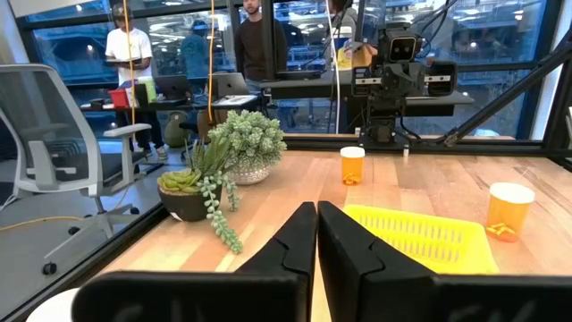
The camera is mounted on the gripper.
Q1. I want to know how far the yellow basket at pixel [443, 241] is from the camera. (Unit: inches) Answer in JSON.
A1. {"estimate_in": 13.3}

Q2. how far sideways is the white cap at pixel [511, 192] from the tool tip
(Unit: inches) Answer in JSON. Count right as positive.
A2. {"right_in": 10.8}

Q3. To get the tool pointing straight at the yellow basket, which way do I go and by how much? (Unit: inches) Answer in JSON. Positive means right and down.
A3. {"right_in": 6.8, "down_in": 5.8}

